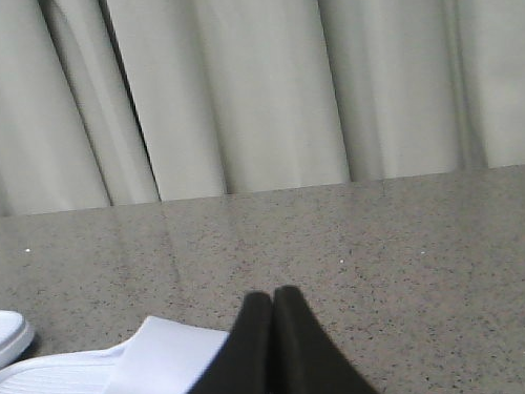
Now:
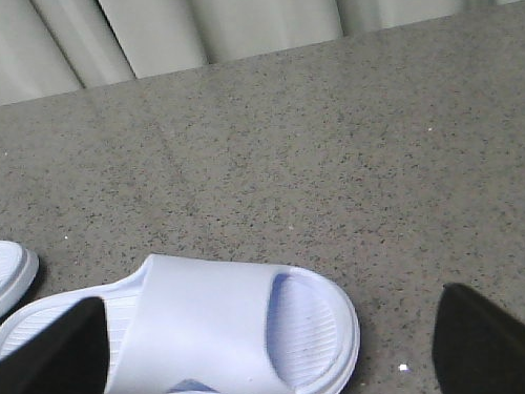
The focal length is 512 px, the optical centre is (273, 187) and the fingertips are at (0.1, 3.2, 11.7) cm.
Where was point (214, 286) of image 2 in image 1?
[203, 346]
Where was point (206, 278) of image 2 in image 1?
[197, 343]
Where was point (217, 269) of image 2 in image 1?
[209, 335]
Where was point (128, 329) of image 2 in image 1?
[108, 383]
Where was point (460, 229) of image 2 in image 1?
[445, 332]
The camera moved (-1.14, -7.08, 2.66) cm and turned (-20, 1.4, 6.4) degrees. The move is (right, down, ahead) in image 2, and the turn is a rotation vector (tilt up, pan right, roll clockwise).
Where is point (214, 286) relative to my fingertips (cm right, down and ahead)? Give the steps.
Match in image 1: (203, 346)
Lens distortion: small
Corrected for the turn = (203, 346) rotated by (20, -1.4, -6.4) degrees = (201, 170)
Shift in y = 170 - 286 = -116 px
Pixels from centre = 170 - 187 = -17 px
Depth = (focal length * move down - pixels from centre * move ahead) / shift = (512 * (-7.08) - (-17) * 2.66) / (-116) = (-3624.96 - (-45.22)) / (-116) = -3579.74 / (-116) = 30.9 cm
Right of the camera = (x - centre x) * depth / focal length = (214 - 273) * 30.9 / 512 = -3.6 cm
Down from the camera = (y - centre y) * depth / focal length = (286 - 187) * 30.9 / 512 = 6.0 cm
Offset = (right, down, depth) - fingertips = (-3.6, 6.0, 30.9) - (0.1, 3.2, 11.7) = (-3.7, 2.8, 19.2) cm
Is that point where the fingertips would close? no
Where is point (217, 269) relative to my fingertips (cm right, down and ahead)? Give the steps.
Match in image 1: (209, 335)
Lens distortion: small
Corrected for the turn = (209, 335) rotated by (20, -1.4, -6.4) degrees = (205, 159)
Shift in y = 159 - 269 = -110 px
Pixels from centre = 159 - 187 = -28 px
Depth = (focal length * move down - pixels from centre * move ahead) / shift = (512 * (-7.08) - (-28) * 2.66) / (-110) = (-3624.96 - (-74.48)) / (-110) = -3550.48 / (-110) = 32.3 cm
Right of the camera = (x - centre x) * depth / focal length = (217 - 273) * 32.3 / 512 = -3.5 cm
Down from the camera = (y - centre y) * depth / focal length = (269 - 187) * 32.3 / 512 = 5.2 cm
Offset = (right, down, depth) - fingertips = (-3.5, 5.2, 32.3) - (0.1, 3.2, 11.7) = (-3.6, 2.0, 20.6) cm
Is that point where the fingertips would close? no
